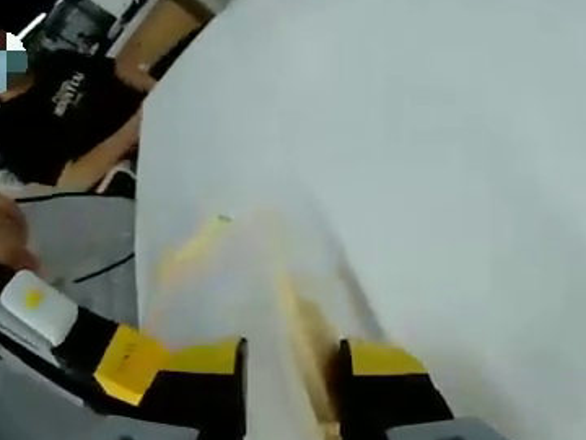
Check: the spot at pixel <518, 237> nearer than 190 millimetres to camera? -> yes
depth of the spot at pixel <293, 186> relative to the spot at pixel <363, 256>, how much more
(Unit: millimeters) -> 57 millimetres
From the spot at pixel <537, 202>, how far is the spot at pixel <293, 186>? (Unit: millimeters) -> 171 millimetres
Depth of the spot at pixel <181, 136> from the viewer? (Unit: millimeters) -> 426 millimetres
I want to know how far the spot at pixel <537, 202> is from the camera. (Unit: millimeters) -> 143 millimetres
Depth estimate for the spot at pixel <205, 103>, please. (Unit: millimeters) -> 414 millimetres
